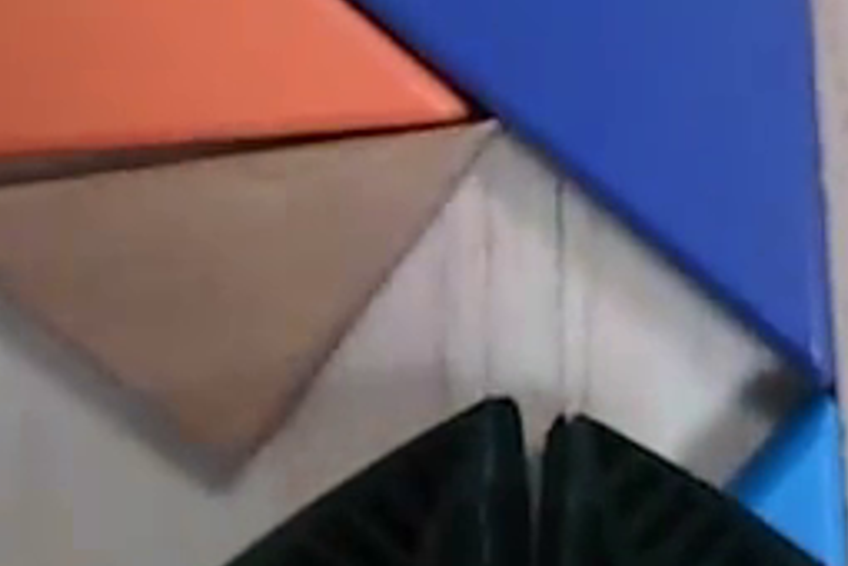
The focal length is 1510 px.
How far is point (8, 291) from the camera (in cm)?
13.2
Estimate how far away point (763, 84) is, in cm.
12.3
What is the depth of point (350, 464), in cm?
13.6
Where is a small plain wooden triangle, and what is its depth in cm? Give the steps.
Position in the image: (211, 281)
Endpoints: (198, 159), (240, 456)
Span in the image = sqrt((240 - 198)**2 + (456 - 159)**2) = 300 px
True span ~ 2.6 cm
Depth = focal length * true span / span in the image = 1510 * 2.6 / 300 = 13.1 cm
